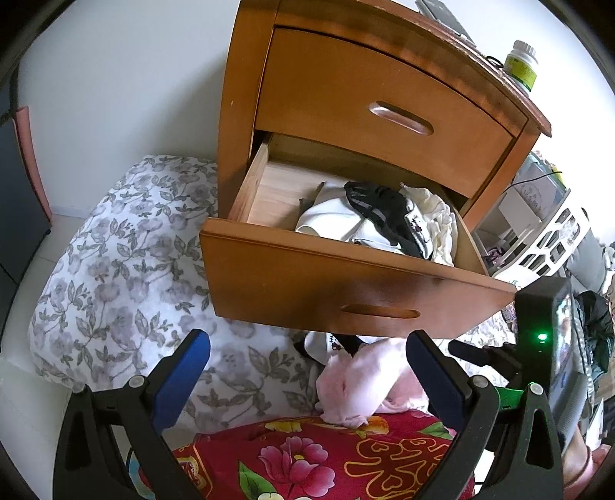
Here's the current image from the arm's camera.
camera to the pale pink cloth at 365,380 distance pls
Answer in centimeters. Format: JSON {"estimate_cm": 28.5}
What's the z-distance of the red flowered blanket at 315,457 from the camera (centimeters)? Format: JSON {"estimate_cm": 16.4}
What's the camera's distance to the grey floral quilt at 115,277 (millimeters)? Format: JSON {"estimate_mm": 367}
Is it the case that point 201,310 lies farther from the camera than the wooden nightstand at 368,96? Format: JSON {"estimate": true}
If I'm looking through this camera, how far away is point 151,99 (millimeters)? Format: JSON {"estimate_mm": 478}
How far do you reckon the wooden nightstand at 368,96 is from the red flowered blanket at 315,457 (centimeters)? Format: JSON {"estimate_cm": 40.1}
